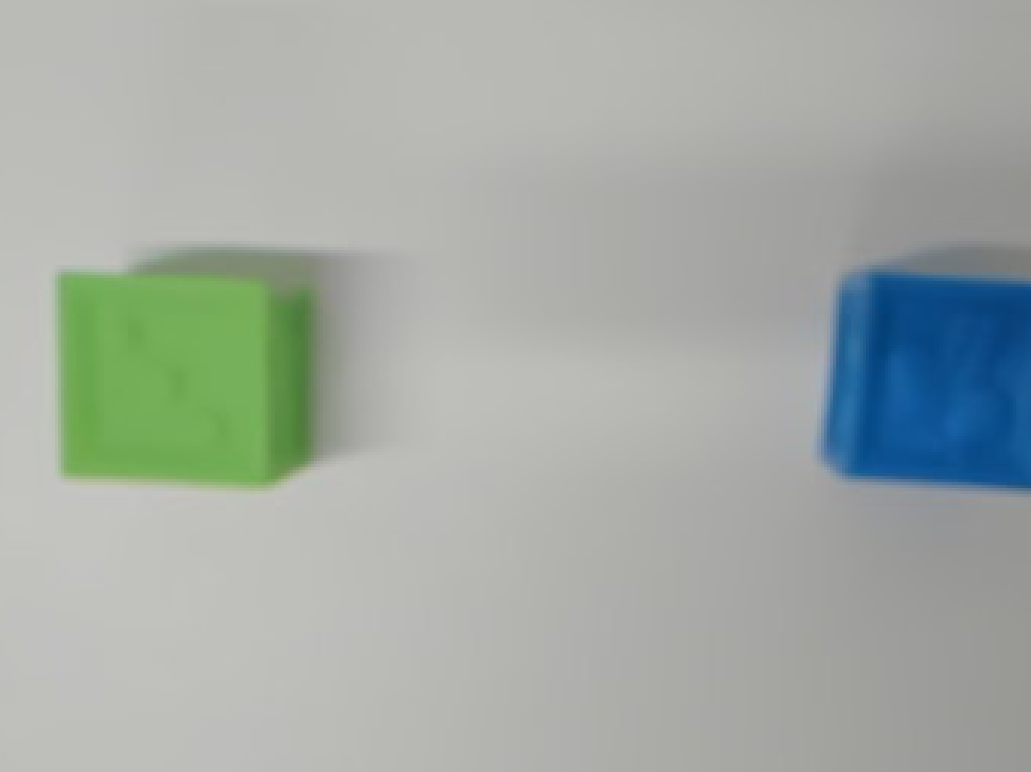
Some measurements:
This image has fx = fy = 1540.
Question: What's the camera's distance to the green cube at pixel [178, 379] in mm?
Answer: ~409 mm

Question: Wider than 40 mm? I mean the green cube at pixel [178, 379]. Answer yes or no.
Answer: yes

